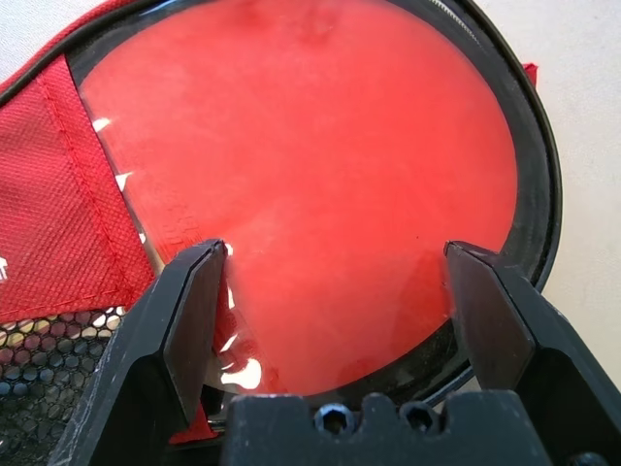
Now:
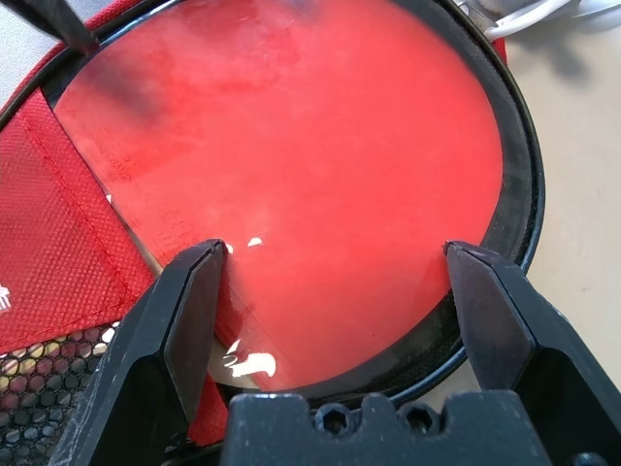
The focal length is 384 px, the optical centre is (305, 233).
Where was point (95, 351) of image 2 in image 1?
[84, 334]
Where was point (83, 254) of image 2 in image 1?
[87, 235]
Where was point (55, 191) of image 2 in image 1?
[68, 168]
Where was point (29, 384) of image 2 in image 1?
[14, 358]
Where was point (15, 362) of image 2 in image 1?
[3, 334]
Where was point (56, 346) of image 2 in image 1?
[46, 324]
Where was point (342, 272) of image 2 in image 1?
[340, 291]
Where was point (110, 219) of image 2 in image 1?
[117, 205]
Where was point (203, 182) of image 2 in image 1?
[215, 180]
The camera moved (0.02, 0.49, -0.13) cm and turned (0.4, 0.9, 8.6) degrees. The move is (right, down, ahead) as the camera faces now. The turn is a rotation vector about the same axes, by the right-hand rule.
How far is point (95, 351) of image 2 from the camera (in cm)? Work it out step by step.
In image 1: (84, 334)
Lens distortion: small
Corrected for the turn = (84, 334) rotated by (-0.4, -0.9, -8.6) degrees = (93, 371)
Shift in y = 371 - 351 = 20 px
Pixels from centre = 371 - 233 = 138 px
Depth = (focal length * move down - pixels from centre * move ahead) / shift = (384 * 0.49 - 138 * (-0.13)) / 20 = (188.16 - (-17.94)) / 20 = 206.1 / 20 = 10.3 cm
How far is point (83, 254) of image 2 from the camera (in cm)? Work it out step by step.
In image 1: (87, 235)
Lens distortion: small
Corrected for the turn = (87, 235) rotated by (-0.4, -0.9, -8.6) degrees = (82, 271)
Shift in y = 271 - 254 = 17 px
Pixels from centre = 271 - 233 = 38 px
Depth = (focal length * move down - pixels from centre * move ahead) / shift = (384 * 0.49 - 38 * (-0.13)) / 17 = (188.16 - (-4.94)) / 17 = 193.1 / 17 = 11.4 cm
